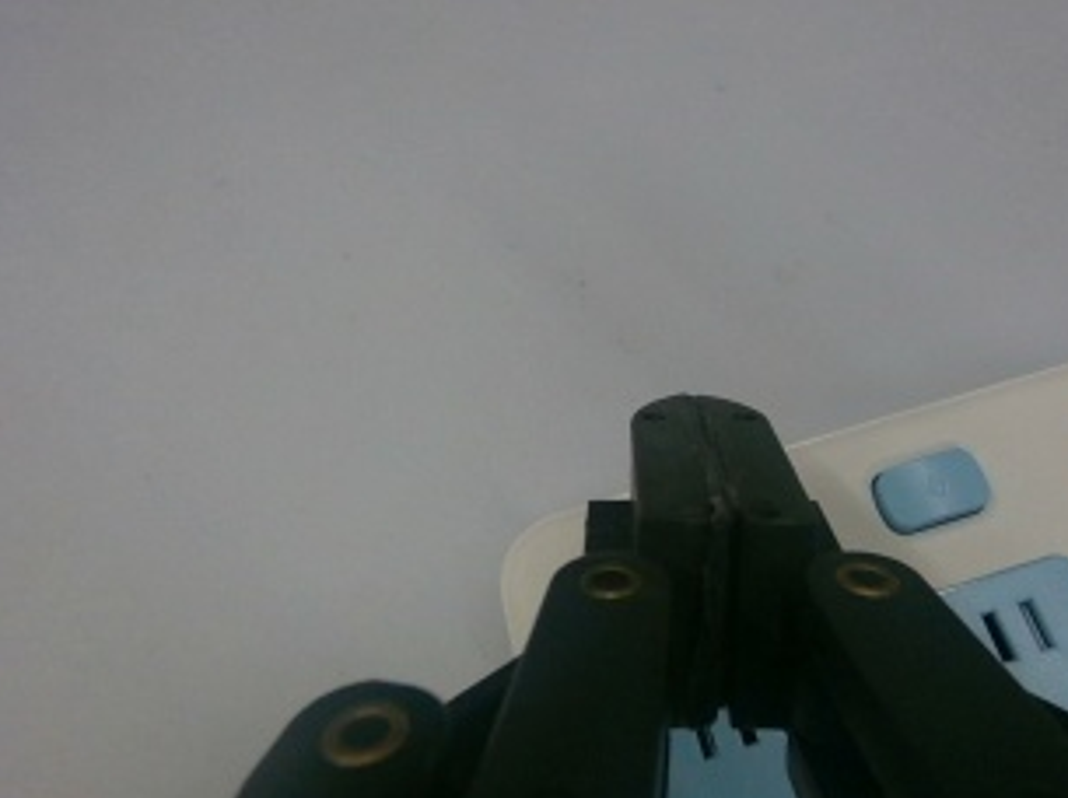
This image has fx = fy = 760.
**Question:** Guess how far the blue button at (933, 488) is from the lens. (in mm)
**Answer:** 126 millimetres.

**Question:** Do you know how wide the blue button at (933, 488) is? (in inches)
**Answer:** 0.5 inches.

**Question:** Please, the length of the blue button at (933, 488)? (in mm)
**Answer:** 18 millimetres.

